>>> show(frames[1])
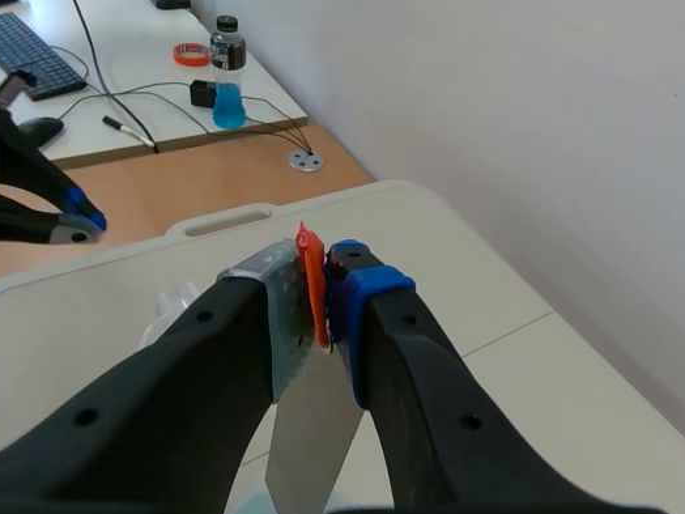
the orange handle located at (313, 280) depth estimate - 0.122 metres
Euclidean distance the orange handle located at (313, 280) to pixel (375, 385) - 0.034 metres
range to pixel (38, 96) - 1.066 metres
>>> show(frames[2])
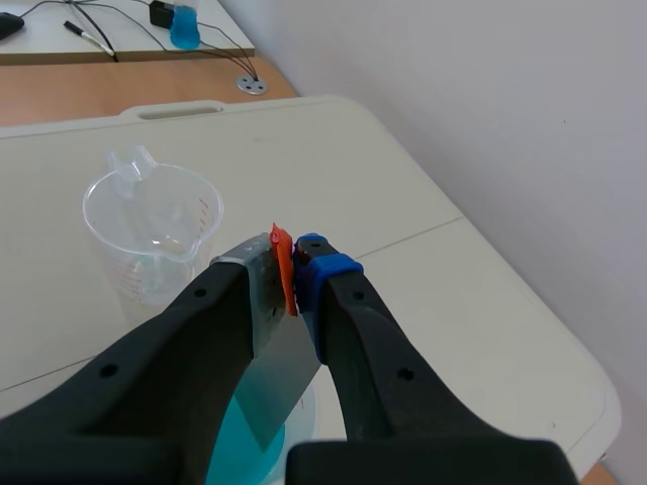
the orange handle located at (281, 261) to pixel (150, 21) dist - 1.075 metres
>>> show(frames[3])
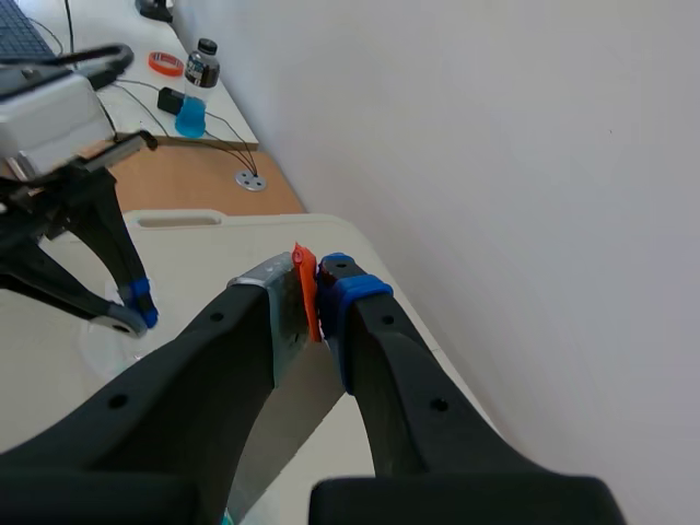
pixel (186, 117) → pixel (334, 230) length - 0.577 metres
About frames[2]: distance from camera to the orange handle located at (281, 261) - 0.121 metres
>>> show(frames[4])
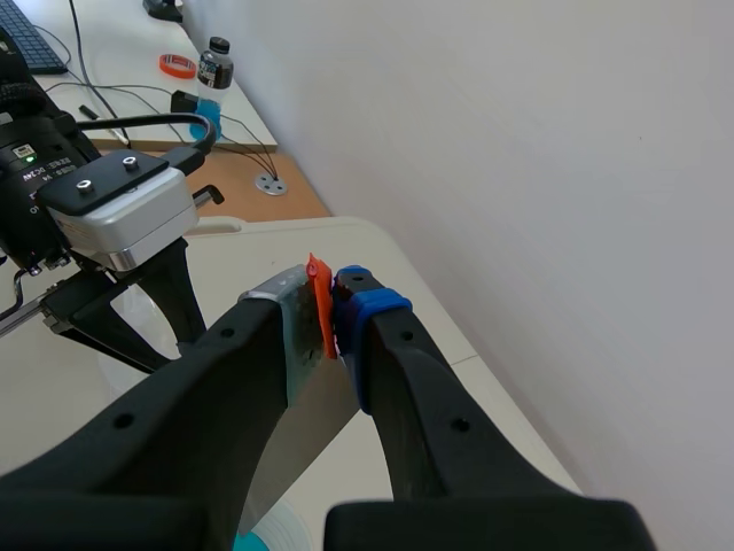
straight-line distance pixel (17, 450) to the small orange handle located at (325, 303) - 0.346 metres
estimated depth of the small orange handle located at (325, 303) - 0.121 metres
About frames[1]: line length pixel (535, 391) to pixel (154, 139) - 0.856 metres
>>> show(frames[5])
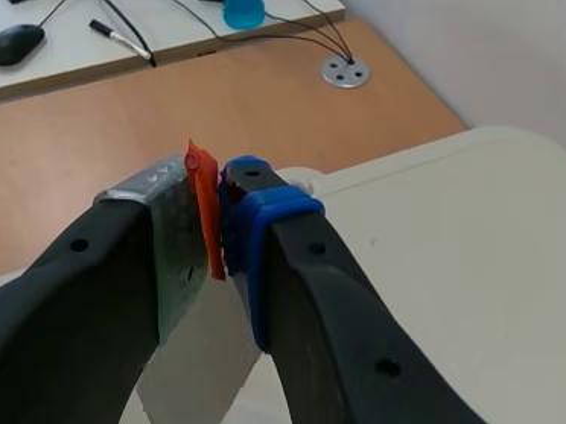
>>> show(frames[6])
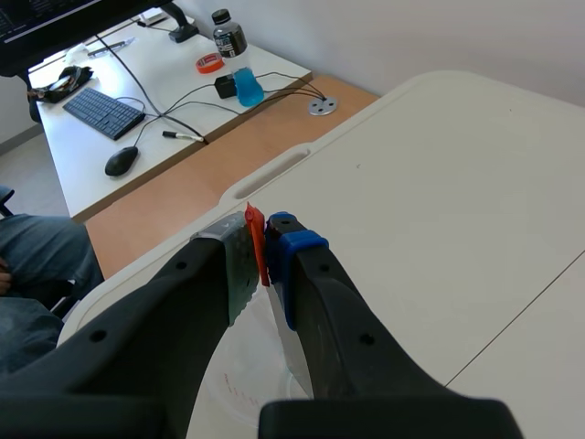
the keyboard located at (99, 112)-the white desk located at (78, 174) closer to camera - the white desk
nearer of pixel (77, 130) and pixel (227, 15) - pixel (227, 15)
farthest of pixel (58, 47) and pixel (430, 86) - pixel (58, 47)
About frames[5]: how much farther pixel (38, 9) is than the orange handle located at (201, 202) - 0.830 metres
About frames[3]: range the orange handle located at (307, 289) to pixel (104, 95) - 1.091 metres
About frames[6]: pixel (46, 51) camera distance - 1.016 metres
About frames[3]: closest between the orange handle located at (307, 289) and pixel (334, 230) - the orange handle located at (307, 289)
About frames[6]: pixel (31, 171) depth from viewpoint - 2.320 metres
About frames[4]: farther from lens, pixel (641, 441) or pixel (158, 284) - pixel (641, 441)
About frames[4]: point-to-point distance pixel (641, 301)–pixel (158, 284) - 0.540 metres
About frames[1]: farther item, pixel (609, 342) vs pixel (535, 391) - pixel (609, 342)
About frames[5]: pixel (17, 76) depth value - 0.848 metres
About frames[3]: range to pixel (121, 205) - 0.797 metres
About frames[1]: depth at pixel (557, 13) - 0.594 metres
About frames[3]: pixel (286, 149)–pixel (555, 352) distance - 0.765 metres
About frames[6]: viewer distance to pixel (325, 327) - 0.072 metres
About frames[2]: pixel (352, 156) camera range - 0.534 metres
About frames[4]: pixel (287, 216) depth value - 0.968 metres
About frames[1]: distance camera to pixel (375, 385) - 0.097 metres
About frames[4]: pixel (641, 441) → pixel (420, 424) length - 0.636 metres
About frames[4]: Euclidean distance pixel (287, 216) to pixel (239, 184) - 0.128 metres
